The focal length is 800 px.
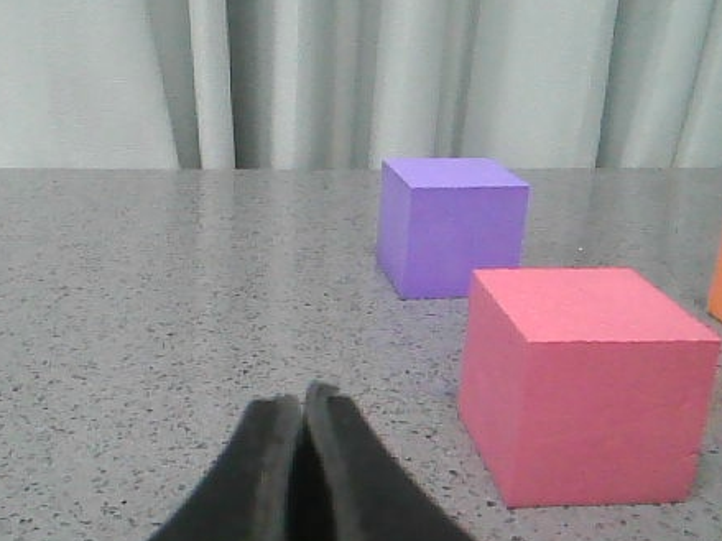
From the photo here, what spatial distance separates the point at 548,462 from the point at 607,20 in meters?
0.50

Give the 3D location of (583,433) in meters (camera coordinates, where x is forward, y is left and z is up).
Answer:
(0.256, -0.068, -0.050)

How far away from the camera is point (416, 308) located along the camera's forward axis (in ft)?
1.33

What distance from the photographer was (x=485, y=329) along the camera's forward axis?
28.0 centimetres

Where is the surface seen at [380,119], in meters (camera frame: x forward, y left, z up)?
(0.677, -0.016, 0.127)

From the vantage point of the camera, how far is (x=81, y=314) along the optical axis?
37.8 cm

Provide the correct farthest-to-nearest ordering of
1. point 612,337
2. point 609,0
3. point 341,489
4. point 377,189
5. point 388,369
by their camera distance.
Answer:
point 609,0 → point 377,189 → point 388,369 → point 612,337 → point 341,489

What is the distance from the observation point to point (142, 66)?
0.61 meters

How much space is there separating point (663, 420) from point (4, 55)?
53.6 centimetres

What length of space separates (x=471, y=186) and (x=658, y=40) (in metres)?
0.37

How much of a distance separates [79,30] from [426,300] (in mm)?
362

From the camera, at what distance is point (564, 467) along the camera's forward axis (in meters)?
0.26

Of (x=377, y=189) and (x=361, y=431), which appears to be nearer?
(x=361, y=431)

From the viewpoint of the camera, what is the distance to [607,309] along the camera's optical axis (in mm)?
267

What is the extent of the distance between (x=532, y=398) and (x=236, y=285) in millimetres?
210

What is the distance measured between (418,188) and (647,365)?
17.0 centimetres

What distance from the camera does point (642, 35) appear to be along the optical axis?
0.69m

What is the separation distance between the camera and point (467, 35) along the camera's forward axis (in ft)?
2.26

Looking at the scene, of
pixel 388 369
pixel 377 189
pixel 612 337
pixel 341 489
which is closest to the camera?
pixel 341 489

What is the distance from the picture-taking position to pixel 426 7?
0.64 metres

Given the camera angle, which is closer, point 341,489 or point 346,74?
point 341,489

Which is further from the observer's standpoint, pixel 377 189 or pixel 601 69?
pixel 601 69

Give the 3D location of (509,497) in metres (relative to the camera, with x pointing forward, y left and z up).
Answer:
(0.263, -0.047, -0.072)
